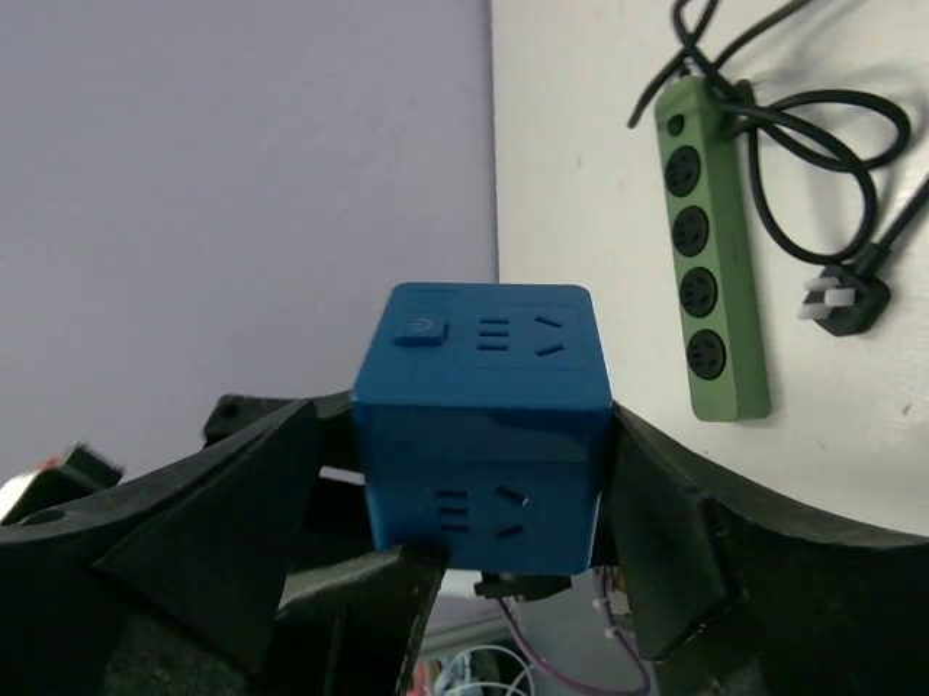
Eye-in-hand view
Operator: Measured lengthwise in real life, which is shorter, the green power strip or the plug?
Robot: The plug
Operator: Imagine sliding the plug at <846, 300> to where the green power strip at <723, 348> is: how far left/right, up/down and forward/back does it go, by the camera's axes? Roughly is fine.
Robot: Left: 1in; down: 1in; forward: 3in
